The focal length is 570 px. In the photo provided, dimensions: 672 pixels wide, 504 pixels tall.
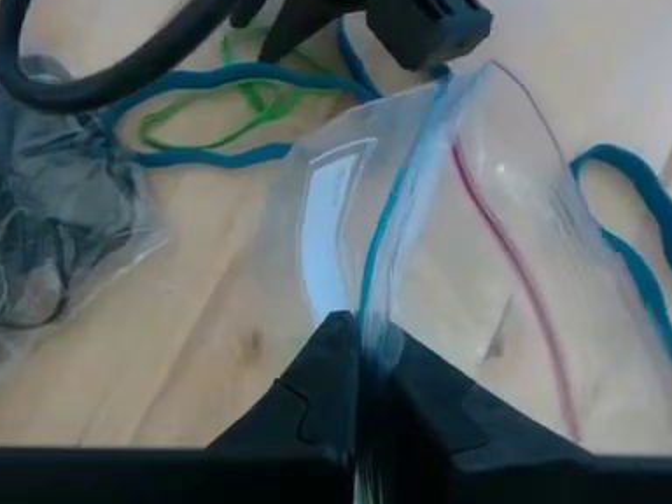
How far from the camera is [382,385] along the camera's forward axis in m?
0.079

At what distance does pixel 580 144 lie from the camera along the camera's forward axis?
31.1cm

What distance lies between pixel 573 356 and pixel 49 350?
0.258m

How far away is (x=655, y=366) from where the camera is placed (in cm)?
28.9

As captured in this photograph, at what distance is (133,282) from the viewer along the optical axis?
281 millimetres

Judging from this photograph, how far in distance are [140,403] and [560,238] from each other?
22.6 centimetres

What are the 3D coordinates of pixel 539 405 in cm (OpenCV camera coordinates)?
(9.7, 7.3, 28.2)

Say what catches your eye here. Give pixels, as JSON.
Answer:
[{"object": "clear plastic bag", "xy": [455, 268]}]

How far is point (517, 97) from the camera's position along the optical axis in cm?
31.5

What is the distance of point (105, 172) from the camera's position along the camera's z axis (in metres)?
0.246

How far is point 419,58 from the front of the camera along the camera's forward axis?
0.735ft

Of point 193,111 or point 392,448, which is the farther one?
point 193,111

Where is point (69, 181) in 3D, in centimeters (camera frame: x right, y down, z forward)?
(-11.8, -3.1, 24.0)

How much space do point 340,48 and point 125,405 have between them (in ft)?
0.718

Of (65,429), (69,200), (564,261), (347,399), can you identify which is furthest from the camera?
(564,261)

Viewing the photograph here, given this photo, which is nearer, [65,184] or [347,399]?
[347,399]

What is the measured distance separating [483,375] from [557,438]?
0.229 m

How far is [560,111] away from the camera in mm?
314
